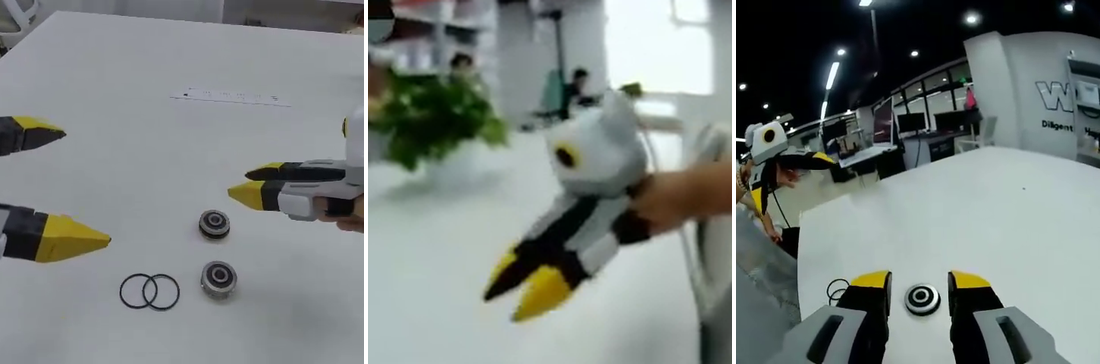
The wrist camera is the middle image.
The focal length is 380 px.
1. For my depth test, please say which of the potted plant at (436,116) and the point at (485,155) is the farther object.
The point at (485,155) is further away.
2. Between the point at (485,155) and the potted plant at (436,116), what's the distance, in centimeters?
Around 52.9 centimeters, point to point.
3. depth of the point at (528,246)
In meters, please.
0.325 meters from the camera.
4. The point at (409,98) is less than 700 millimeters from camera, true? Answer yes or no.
No
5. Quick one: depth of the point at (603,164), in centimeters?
30.1 centimeters or so.
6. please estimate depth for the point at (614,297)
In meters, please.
The point at (614,297) sits about 0.466 meters away.
